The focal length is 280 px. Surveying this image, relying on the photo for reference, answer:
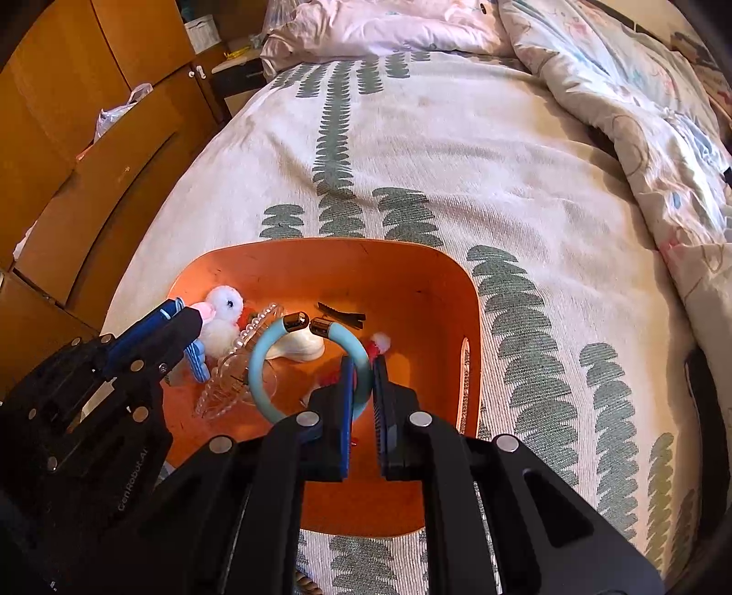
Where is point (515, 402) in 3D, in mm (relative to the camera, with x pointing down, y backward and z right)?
(66, -146, 95)

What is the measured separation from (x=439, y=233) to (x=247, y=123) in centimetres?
41.2

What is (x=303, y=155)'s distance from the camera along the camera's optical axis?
31.7 centimetres

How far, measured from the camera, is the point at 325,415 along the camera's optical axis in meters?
0.082

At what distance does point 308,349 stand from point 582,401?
0.188 m

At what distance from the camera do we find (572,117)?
1.056 feet

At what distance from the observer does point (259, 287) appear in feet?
0.677

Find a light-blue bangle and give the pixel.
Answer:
(274, 366)

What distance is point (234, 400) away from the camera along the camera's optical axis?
18.4cm

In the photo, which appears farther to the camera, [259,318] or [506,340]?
[259,318]

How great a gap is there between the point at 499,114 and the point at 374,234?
0.306m

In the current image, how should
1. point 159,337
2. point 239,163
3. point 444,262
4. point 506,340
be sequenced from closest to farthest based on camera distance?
1. point 159,337
2. point 444,262
3. point 506,340
4. point 239,163

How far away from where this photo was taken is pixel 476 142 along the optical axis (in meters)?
0.285

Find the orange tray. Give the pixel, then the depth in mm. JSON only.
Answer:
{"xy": [471, 293], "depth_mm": 127}

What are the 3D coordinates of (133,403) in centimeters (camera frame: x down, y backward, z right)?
(4.4, -8.0, -9.2)

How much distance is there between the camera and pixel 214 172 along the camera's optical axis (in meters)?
0.340

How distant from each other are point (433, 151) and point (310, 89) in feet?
1.132

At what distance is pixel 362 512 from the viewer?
10.7 cm

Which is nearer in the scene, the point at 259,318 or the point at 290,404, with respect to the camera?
the point at 290,404
